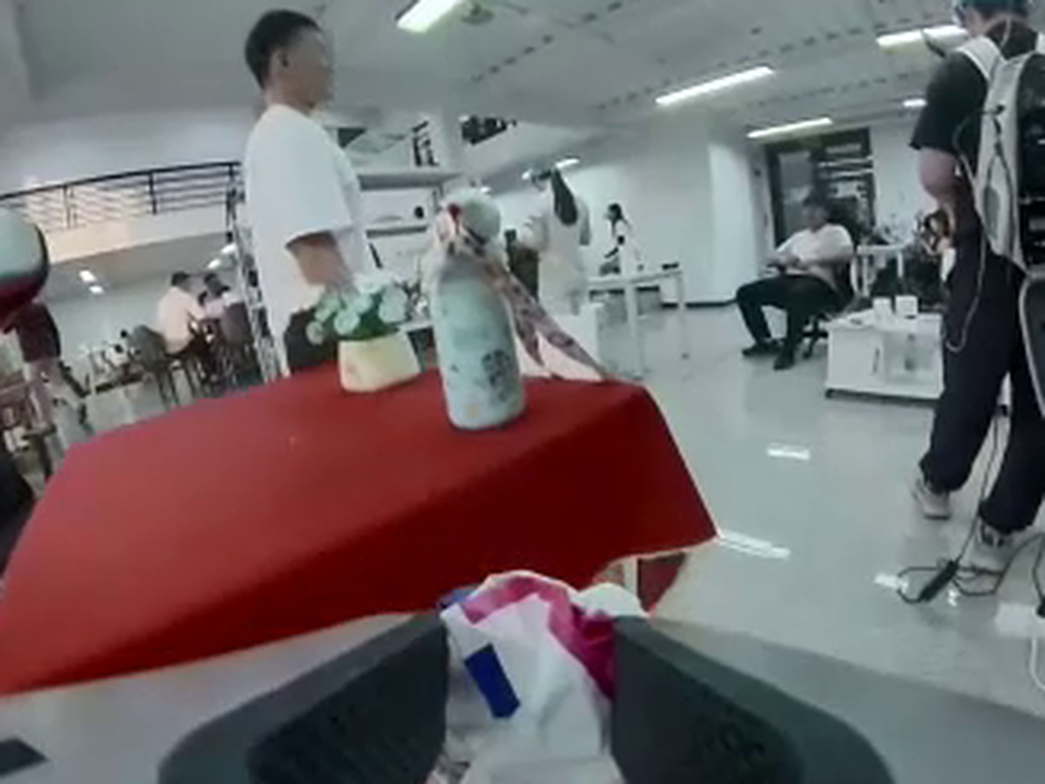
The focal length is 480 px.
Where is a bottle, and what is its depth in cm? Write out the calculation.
Pixel: (476, 333)
Edge pixels: (438, 347), (514, 334)
Size in the image = √((514 - 438)² + (347 - 334)²) = 77 px
True size ≈ 6.7 cm
Distance = focal length · true size / size in the image = 480 · 6.7 / 77 = 41.8 cm
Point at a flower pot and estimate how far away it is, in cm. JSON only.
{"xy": [383, 361], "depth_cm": 68.1}
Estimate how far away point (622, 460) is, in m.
0.463
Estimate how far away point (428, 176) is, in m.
3.846
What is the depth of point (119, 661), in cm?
18.0
